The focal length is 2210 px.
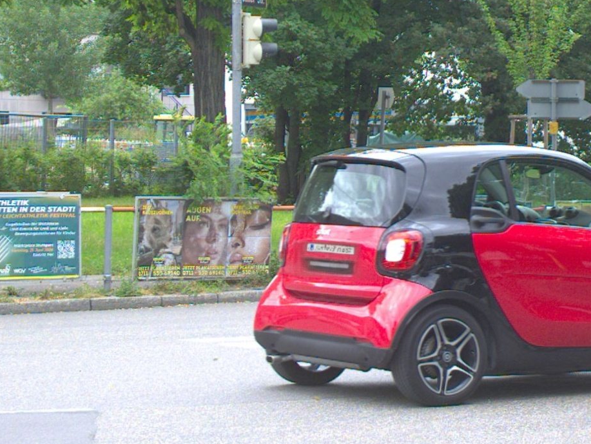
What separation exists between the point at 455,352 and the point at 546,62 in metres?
30.8

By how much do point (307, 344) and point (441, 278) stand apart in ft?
2.82

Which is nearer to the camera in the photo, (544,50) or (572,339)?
(572,339)

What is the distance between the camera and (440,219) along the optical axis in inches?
499

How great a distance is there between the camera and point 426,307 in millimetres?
12603

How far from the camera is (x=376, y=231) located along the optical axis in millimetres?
12460

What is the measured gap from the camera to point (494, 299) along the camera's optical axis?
41.8 ft

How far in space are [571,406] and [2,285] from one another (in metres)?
12.7

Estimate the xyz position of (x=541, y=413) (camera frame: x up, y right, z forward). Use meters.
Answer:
(-1.08, 1.40, 12.64)

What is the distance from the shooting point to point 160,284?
953 inches

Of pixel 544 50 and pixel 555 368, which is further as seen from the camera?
pixel 544 50

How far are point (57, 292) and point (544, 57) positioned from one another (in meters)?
21.3

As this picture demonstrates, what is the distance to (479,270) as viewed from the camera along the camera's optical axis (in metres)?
12.7

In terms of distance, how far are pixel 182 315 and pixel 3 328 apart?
2.57 m

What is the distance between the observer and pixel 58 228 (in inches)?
927

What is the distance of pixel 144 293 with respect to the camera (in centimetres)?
2367

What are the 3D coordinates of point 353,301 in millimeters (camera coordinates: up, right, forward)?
(-440, 327, 12436)

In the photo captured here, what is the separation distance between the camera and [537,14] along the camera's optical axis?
48085mm

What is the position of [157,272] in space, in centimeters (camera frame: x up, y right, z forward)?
(-54, -150, 2405)

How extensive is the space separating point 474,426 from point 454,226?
1.32 meters
